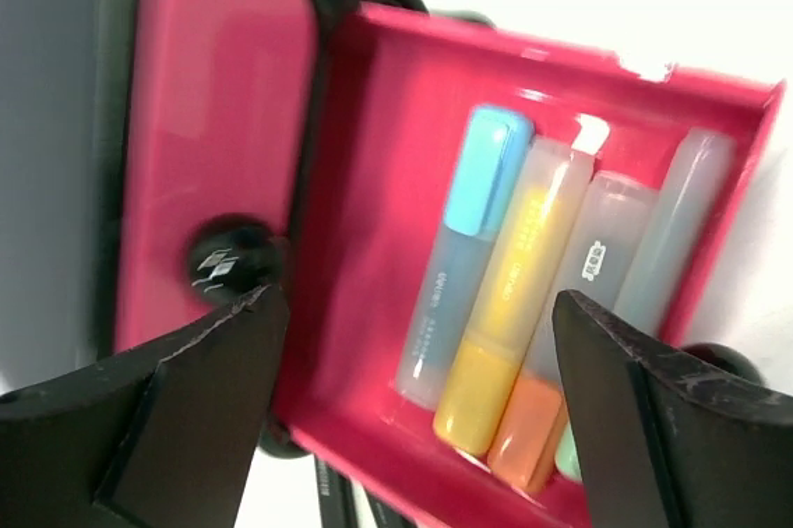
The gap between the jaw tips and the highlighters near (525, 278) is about 4.9 cm.
